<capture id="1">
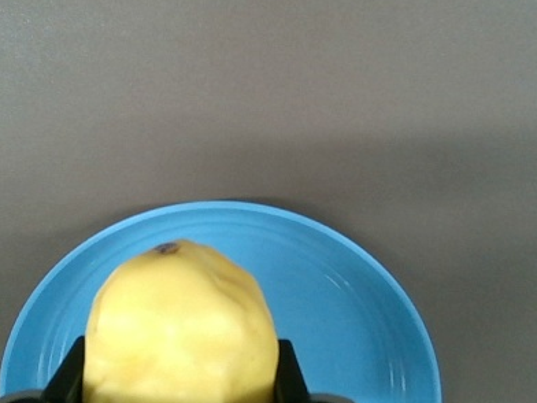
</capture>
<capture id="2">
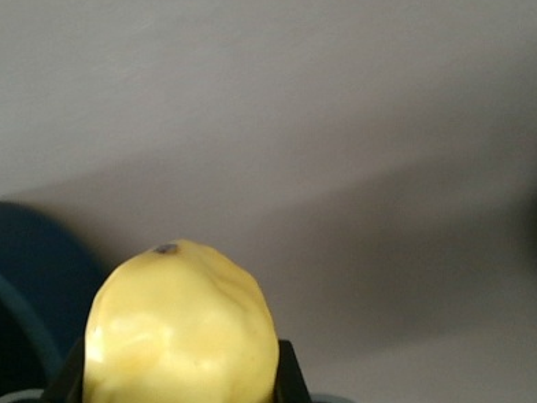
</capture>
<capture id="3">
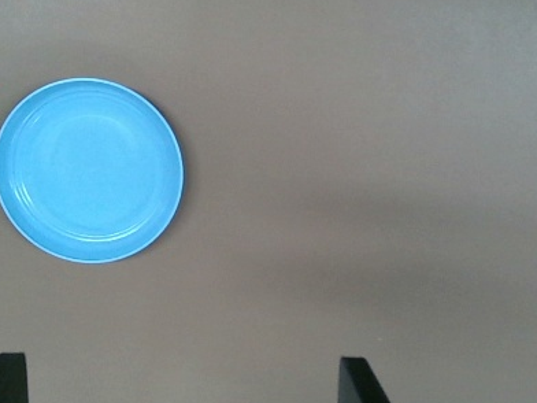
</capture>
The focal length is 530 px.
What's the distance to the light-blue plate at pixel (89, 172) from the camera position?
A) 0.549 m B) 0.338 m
A)

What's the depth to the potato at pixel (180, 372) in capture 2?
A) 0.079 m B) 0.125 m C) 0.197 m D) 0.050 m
B)

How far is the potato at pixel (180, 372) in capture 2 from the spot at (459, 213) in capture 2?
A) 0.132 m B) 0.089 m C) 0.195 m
C)

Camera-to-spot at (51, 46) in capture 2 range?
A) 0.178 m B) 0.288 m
B)

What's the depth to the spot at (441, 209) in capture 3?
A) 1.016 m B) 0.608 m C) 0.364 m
B)

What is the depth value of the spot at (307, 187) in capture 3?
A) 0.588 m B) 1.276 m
A)

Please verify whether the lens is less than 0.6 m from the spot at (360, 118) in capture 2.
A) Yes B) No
A)

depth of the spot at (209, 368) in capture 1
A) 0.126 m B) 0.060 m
A)

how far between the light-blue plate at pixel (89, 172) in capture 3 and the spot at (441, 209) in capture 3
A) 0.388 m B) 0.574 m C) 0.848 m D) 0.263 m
A)

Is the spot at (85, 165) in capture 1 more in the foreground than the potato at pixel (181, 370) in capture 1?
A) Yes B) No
B)

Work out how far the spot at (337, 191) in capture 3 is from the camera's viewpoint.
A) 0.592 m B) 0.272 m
A)

